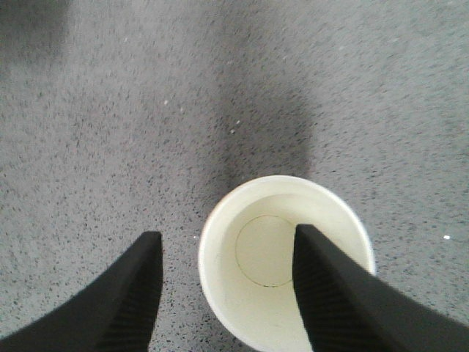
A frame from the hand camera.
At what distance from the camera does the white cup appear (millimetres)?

It's roughly 307 mm from the lens.

